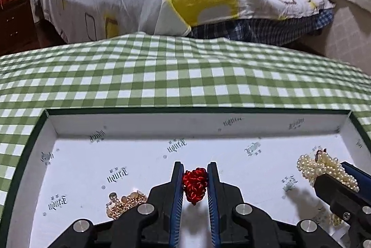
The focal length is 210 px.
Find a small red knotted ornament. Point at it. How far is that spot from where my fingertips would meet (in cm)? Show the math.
Where the fingertips would meet: pixel (195, 172), depth ≈ 13.1 cm
Small red knotted ornament: pixel (195, 185), depth ≈ 11.4 cm
Forward = object depth - fingertip depth = 11.4 - 13.1 = -1.7 cm
Right of the fingertips ≈ 0.0 cm
Down from the fingertips ≈ 0.4 cm
Total distance = √(forward² + right² + down²) = √((-1.7)² + 0.0² + 0.4²) = 1.7 cm
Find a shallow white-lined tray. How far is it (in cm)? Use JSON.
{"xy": [196, 117], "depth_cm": 17.8}
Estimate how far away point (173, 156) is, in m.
0.18
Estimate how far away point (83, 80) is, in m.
0.24
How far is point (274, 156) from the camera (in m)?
0.18
